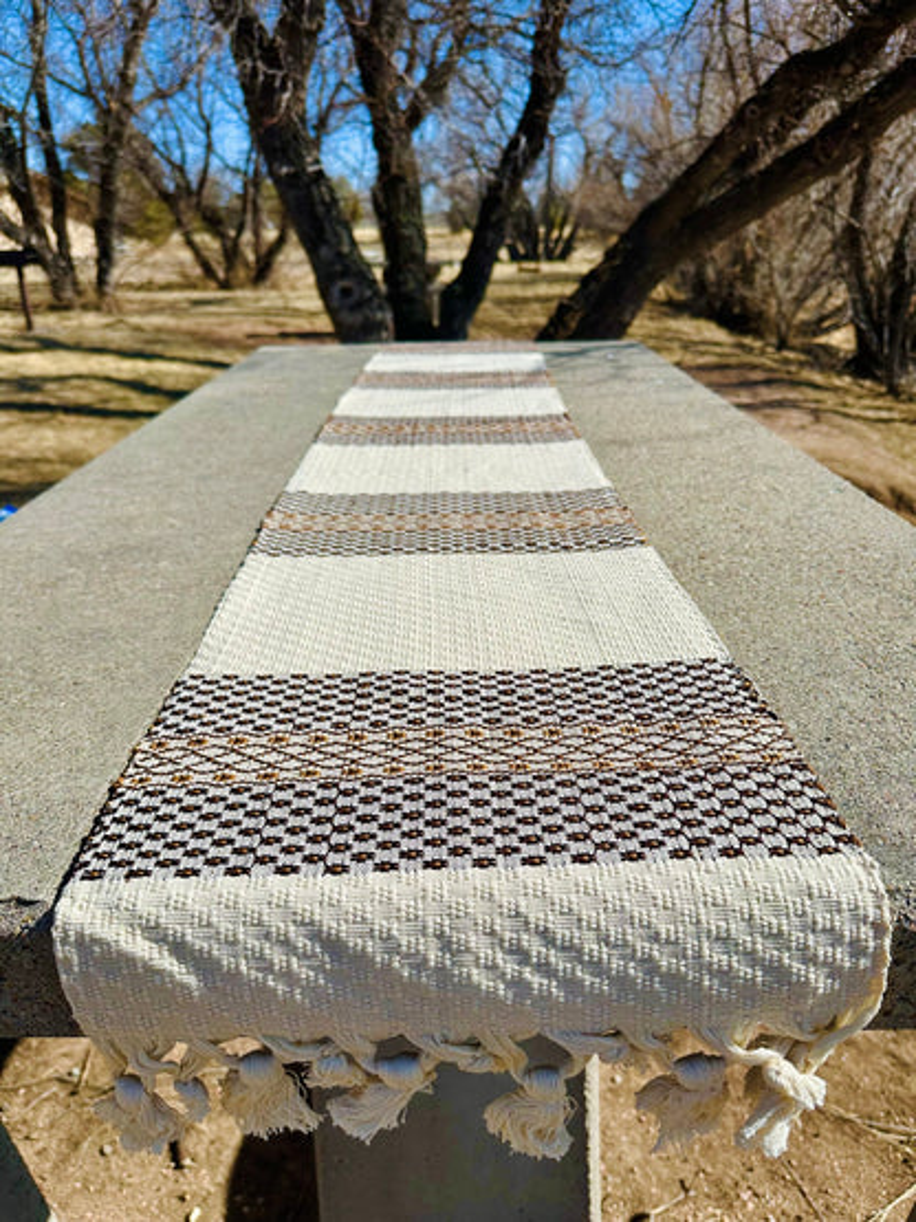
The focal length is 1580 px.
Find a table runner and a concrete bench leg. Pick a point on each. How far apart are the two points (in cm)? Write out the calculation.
Table runner: at (465, 809), depth ≈ 73.0 cm
Concrete bench leg: at (459, 1163), depth ≈ 109.9 cm
Gap in the image plane ≈ 29.3 cm
Depth gap = 109.9 - 73.0 = 36.9 cm
Straight-line distance = √(gap in the image plane² + depth gap²) = √(29.3² + 36.9²) = 47.1 cm
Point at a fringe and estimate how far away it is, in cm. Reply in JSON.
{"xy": [492, 1053], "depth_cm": 69.1}
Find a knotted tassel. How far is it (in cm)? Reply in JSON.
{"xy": [382, 1095], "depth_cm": 69.8}
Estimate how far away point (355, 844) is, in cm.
70.7
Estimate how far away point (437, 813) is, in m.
0.726
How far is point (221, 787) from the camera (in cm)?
75.5
